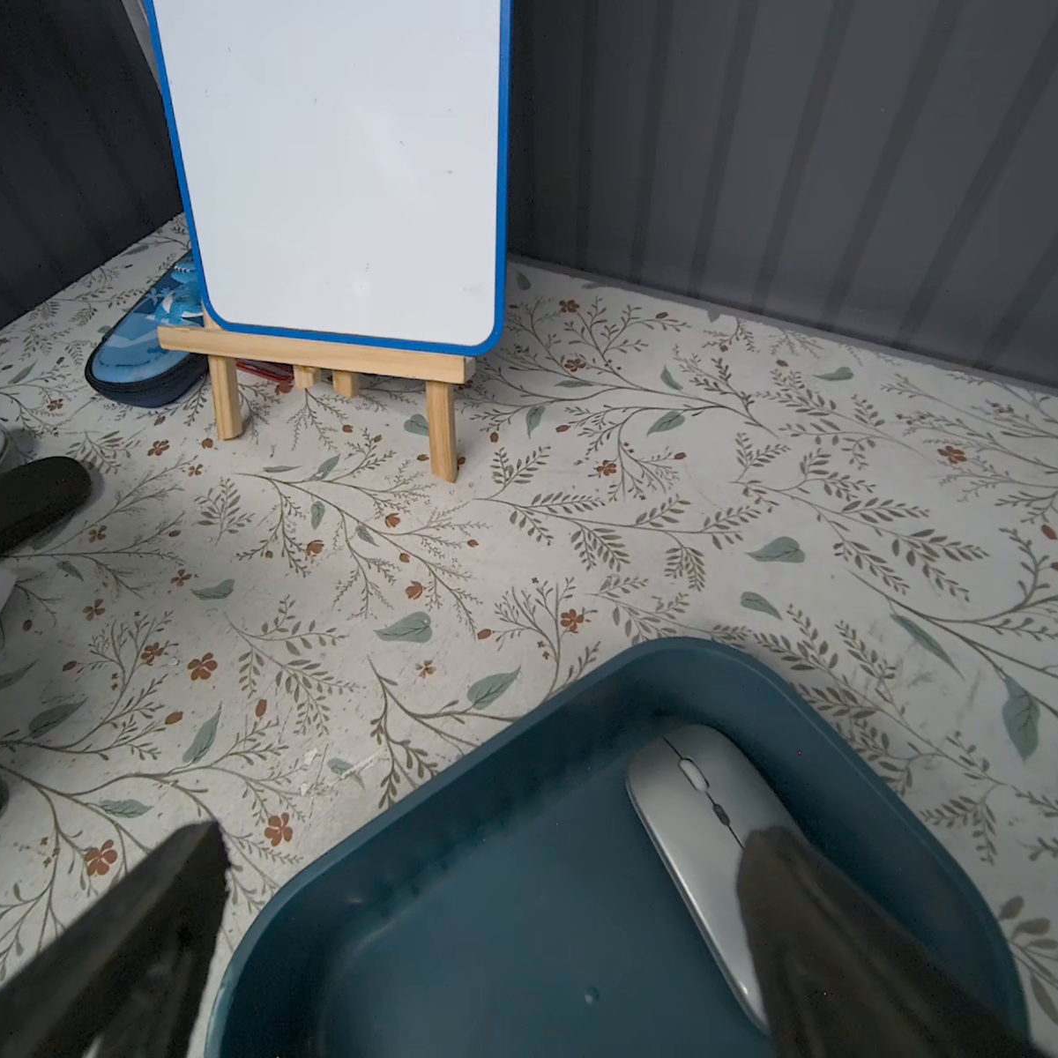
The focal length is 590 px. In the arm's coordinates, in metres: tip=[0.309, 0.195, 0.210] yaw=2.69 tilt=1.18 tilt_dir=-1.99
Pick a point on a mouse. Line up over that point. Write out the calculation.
Mouse: at (704, 799)
Spot straight below the gripper: (529, 986)
Gap right in the picture ≈ 0.078 m
Gap up in the picture ≈ 0.059 m
Picture right, in the arm's axes = (cos(yaw), sin(yaw)) = (cos(2.69), sin(2.69)) = (-0.900, 0.436)
Picture up, in the arm's axes = (-sin(yaw), cos(yaw)) = (-0.436, -0.900)
Move = gap right * picture right + gap up * picture up = 0.078 * (-0.900, 0.436) + 0.059 * (-0.436, -0.900) = (-0.096, -0.019) m
Target = tip + move = (0.309, 0.195) + (-0.096, -0.019) = (0.213, 0.176) m
Length of the move = sqrt((-0.096)^2 + (-0.019)^2) = 0.098 m
Lined up already (within 0.02 m)? 0.098 >= 0.02, so no
